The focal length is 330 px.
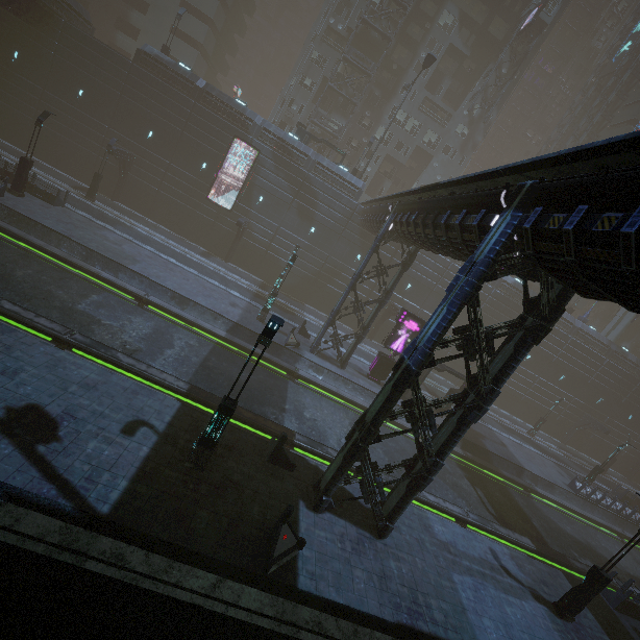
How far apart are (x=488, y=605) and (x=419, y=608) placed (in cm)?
352

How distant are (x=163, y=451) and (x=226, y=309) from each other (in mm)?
14016

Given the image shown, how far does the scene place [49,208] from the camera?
22.5 meters

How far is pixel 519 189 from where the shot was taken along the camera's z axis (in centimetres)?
922

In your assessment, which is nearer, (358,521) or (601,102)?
(358,521)

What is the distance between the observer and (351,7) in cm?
4065

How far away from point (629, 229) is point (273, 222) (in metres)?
32.0

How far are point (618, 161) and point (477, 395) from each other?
23.0ft

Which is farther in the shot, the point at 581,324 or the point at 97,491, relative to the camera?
the point at 581,324

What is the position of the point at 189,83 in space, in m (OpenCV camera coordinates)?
(-12.10, -21.89, 30.74)

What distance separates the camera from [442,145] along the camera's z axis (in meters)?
45.7

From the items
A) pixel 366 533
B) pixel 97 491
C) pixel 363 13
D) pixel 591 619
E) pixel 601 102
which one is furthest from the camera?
pixel 601 102

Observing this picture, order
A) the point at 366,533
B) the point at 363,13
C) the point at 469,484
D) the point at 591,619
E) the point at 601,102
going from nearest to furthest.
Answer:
the point at 366,533 < the point at 591,619 < the point at 469,484 < the point at 363,13 < the point at 601,102

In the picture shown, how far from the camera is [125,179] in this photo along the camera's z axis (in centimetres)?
3244

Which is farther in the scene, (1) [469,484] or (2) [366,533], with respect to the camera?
(1) [469,484]

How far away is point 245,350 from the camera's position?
20.9 m

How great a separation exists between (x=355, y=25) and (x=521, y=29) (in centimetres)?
1950

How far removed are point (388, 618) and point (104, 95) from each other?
1652 inches

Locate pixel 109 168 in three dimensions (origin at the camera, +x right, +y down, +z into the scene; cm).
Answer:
(-2026, -1467, 3226)

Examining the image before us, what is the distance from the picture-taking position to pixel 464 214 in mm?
11566

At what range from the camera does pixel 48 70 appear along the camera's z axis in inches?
1178

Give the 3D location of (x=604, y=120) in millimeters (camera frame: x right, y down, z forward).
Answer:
(41979, -29537, 48349)

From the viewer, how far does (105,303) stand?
1803 cm
